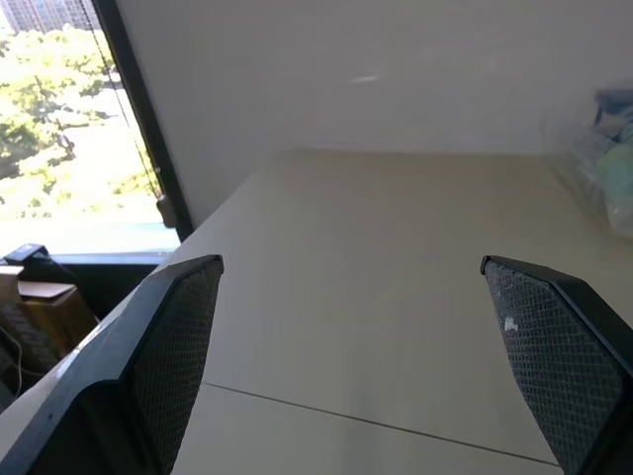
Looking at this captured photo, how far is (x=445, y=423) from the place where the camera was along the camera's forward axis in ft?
0.763

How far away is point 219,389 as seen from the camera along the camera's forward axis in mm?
279

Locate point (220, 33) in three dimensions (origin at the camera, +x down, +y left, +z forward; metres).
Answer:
(-0.412, 0.196, 0.782)

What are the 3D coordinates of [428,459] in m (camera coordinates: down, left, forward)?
(0.123, -0.062, 0.215)

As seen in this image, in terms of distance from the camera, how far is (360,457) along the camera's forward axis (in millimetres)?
223

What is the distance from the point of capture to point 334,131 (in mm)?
808

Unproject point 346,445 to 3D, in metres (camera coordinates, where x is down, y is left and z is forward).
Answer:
(0.124, -0.017, 0.231)

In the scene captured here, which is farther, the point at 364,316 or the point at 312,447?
the point at 364,316

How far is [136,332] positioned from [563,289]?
0.076 metres

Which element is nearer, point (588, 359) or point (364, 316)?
point (588, 359)

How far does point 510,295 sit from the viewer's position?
0.089 meters

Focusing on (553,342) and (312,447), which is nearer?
(553,342)

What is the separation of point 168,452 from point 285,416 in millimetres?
202

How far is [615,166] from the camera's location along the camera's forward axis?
1.312 feet

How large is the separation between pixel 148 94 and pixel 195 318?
974mm

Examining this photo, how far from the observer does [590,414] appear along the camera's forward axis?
63mm

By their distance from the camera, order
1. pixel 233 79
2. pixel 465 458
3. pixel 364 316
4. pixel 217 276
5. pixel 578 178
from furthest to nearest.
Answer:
1. pixel 233 79
2. pixel 578 178
3. pixel 364 316
4. pixel 465 458
5. pixel 217 276

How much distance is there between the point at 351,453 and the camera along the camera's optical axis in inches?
8.92

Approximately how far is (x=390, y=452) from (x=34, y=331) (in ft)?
4.325

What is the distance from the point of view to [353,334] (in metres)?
0.309

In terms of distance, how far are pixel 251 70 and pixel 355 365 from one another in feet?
2.272

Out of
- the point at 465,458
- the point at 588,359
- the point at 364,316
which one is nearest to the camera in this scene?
the point at 588,359
